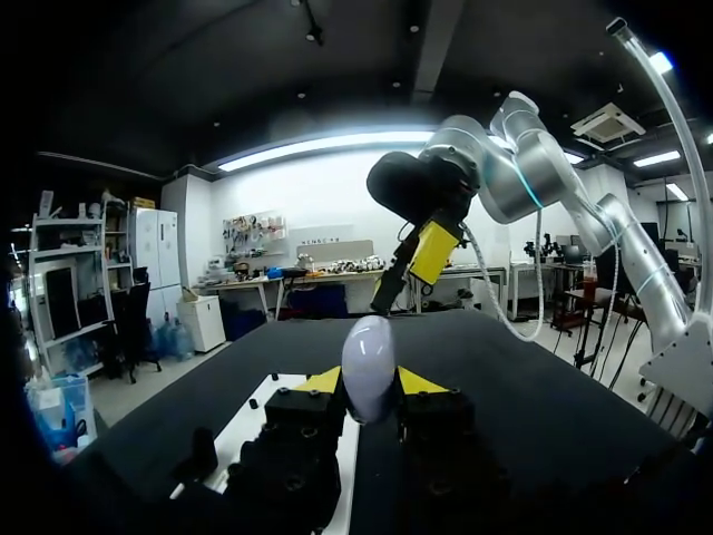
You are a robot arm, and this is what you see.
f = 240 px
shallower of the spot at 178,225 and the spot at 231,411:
The spot at 231,411.
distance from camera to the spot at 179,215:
8 ft.
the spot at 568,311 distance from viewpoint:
8 ft.
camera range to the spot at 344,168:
10 ft.
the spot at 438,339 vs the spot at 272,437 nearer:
The spot at 272,437.
